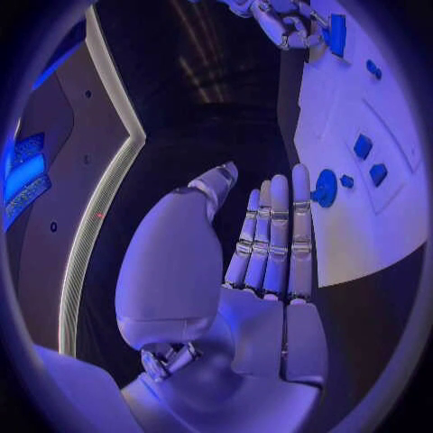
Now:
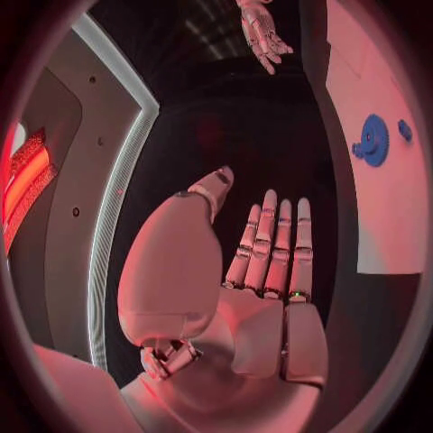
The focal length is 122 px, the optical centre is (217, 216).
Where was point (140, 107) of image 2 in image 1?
[128, 134]
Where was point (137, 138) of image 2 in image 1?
[122, 164]
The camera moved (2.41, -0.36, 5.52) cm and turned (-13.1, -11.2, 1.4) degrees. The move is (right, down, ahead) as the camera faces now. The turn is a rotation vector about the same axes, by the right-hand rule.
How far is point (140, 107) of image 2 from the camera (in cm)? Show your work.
Same point in image 1: (128, 134)
Lens distortion: too large to triangulate
Depth ≈ 113.6 cm
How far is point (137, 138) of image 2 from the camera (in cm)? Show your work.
Same point in image 1: (122, 164)
Lens distortion: too large to triangulate
Depth ≈ 119.7 cm
